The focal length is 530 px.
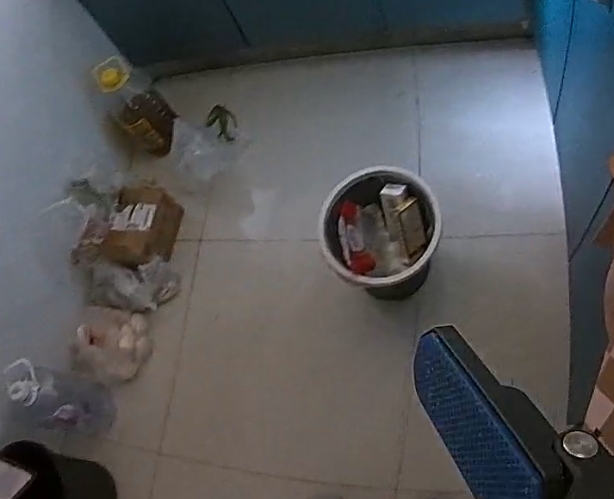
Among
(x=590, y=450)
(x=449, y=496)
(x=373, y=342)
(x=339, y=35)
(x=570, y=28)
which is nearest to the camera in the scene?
(x=590, y=450)

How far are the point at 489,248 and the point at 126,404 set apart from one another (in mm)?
990

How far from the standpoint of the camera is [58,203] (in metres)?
1.278

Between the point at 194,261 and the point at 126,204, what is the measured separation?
24.3cm

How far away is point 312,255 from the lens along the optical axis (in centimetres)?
134.2

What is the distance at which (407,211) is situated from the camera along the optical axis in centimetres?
108.9

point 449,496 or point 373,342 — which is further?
point 373,342

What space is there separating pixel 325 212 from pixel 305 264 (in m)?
0.279

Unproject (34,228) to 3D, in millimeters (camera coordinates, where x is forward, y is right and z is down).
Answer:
(1191, -662, -40)

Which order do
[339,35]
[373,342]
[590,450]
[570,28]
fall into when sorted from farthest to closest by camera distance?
1. [339,35]
2. [373,342]
3. [570,28]
4. [590,450]

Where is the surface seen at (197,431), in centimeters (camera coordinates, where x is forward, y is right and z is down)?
(124.6, -25.0, 45.3)

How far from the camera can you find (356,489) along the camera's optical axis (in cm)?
110.4

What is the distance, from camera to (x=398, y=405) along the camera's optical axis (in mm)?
1152

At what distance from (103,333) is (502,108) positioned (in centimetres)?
120.7

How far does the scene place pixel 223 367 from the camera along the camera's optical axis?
129.3 centimetres

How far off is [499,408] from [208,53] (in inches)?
63.38

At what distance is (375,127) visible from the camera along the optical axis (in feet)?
4.656

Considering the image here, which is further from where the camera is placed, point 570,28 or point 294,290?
point 294,290

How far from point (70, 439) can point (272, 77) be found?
1227 millimetres

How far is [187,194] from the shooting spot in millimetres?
1513

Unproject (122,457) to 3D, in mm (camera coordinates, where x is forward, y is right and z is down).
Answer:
(1264, -450, 557)

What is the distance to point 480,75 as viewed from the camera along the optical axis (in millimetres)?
1380

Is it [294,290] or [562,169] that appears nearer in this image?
[562,169]
